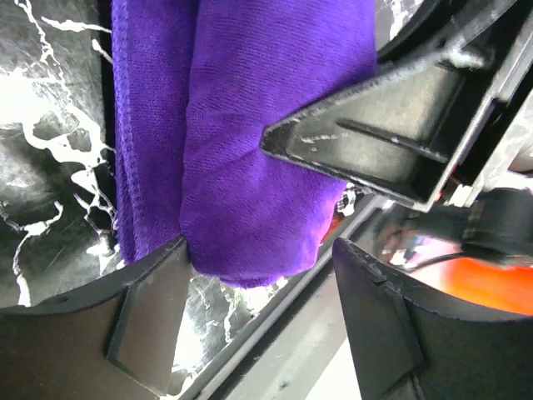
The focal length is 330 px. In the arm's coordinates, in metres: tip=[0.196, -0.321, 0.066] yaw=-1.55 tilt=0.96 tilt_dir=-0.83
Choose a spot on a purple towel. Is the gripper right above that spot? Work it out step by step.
Purple towel: pixel (254, 220)
Going straight down, the gripper lands at: (263, 245)
Gap right in the image ≈ -0.004 m
Gap up in the image ≈ 0.013 m
Image right, in the arm's axes = (cos(yaw), sin(yaw)) = (cos(-1.55), sin(-1.55)) = (0.021, -1.000)
Image up, in the arm's axes = (-sin(yaw), cos(yaw)) = (1.000, 0.021)
Move = gap right × image right + gap up × image up = -0.004 × (0.021, -1.000) + 0.013 × (1.000, 0.021) = (0.013, 0.004) m
Goal = tip + move = (0.196, -0.321) + (0.013, 0.004) = (0.209, -0.317) m
Length of the move = √(0.013² + 0.004²) = 0.014 m
Lined up (within 0.02 m)? 0.014 < 0.02, so yes
